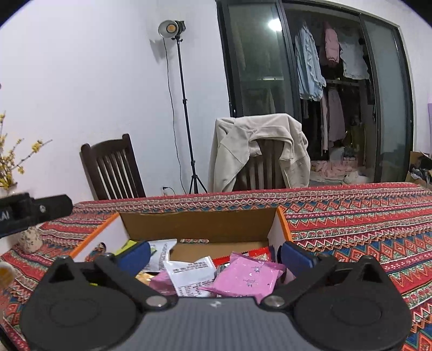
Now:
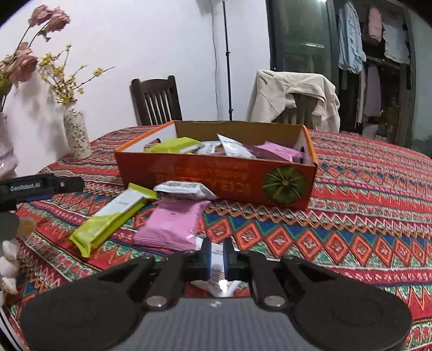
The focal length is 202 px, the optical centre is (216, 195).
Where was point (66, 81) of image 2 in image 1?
[5, 159]
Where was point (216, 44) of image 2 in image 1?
[173, 91]
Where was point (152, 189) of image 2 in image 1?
hidden
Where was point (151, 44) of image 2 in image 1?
[102, 100]
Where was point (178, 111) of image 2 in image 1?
[136, 173]
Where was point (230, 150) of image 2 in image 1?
[186, 287]
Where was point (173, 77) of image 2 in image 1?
[127, 135]
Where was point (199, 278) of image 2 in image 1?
on the gripper
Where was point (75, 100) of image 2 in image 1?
[15, 183]
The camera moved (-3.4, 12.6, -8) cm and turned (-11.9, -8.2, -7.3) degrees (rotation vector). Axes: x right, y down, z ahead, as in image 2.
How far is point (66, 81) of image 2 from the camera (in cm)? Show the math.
Match in image 1: (5, 159)
Lens distortion: too large to triangulate
Depth by eye ≈ 42.1 cm
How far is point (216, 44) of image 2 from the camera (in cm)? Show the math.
Match in image 1: (173, 91)
Lens distortion: too large to triangulate
Depth by eye ≈ 145.8 cm
